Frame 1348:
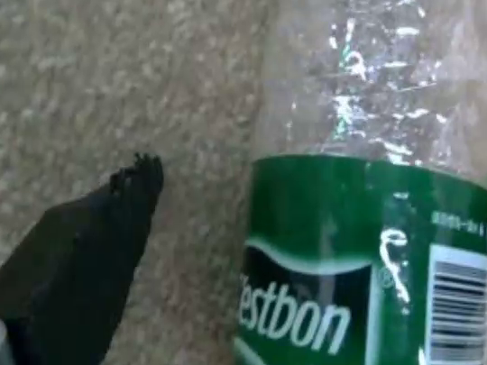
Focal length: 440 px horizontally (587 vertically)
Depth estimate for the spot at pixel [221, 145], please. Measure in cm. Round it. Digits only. 13
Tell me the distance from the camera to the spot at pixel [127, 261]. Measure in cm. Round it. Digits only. 11
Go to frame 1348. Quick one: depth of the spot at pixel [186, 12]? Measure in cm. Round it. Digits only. 12
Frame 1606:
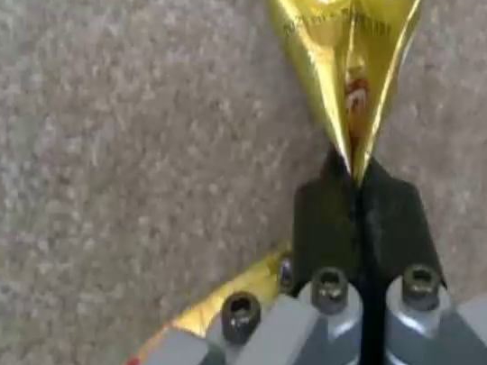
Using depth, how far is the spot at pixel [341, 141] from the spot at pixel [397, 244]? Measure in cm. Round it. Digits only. 3
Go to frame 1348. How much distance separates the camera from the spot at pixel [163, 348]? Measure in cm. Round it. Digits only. 12
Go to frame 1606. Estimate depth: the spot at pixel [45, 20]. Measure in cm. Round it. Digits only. 15
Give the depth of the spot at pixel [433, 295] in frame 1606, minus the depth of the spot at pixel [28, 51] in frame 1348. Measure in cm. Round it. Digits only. -2
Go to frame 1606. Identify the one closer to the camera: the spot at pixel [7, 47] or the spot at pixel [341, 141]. spot at pixel [341, 141]
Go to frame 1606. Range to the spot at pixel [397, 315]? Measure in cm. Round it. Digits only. 9
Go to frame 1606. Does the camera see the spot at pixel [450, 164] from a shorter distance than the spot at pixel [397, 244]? No
